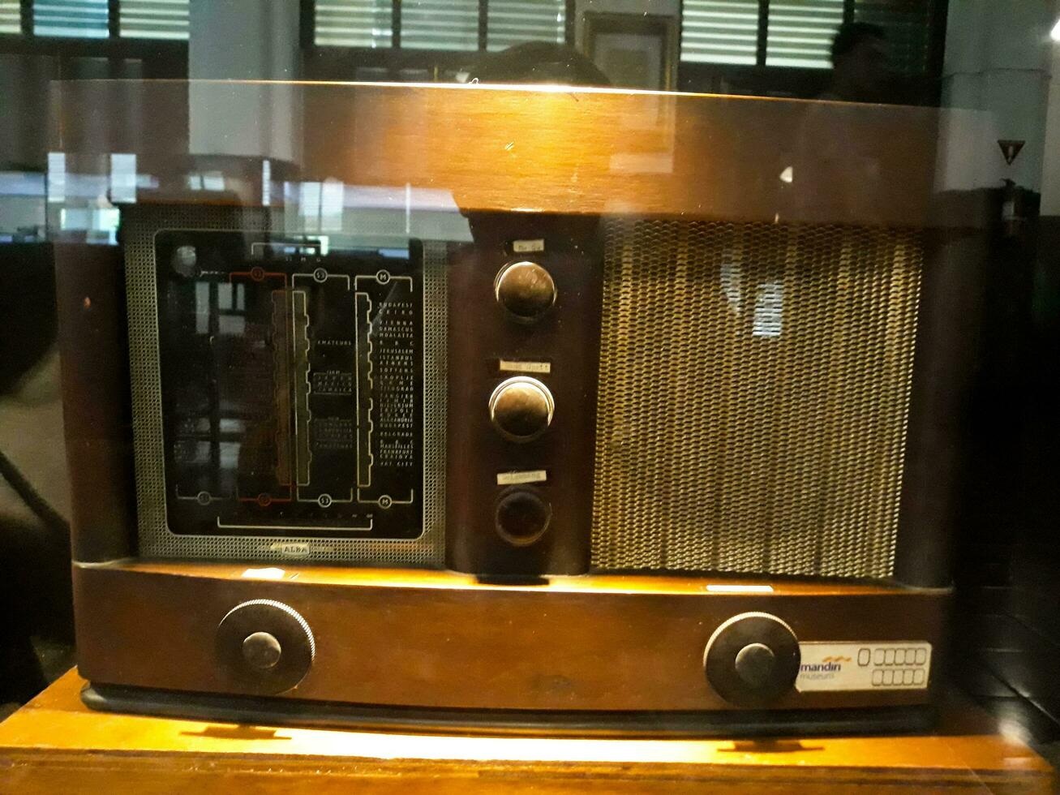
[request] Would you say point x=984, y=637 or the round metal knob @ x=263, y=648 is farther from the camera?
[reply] Point x=984, y=637.
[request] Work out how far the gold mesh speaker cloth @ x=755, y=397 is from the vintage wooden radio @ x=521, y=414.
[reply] 14 centimeters.
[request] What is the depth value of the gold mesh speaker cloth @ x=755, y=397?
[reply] 63 centimeters.
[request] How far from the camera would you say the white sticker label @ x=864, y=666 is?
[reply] 63 centimeters.
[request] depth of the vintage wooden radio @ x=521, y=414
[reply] 60 centimeters.
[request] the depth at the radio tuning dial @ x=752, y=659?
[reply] 61 centimeters.
